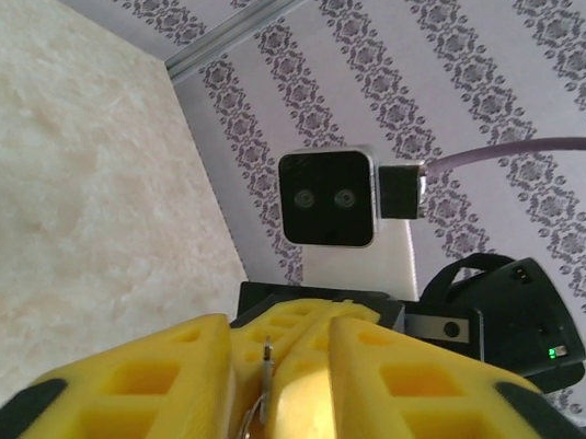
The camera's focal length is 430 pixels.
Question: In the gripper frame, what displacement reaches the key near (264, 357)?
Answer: Left by 4 mm / down by 20 mm / forward by 12 mm

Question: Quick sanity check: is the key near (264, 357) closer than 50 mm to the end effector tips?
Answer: Yep

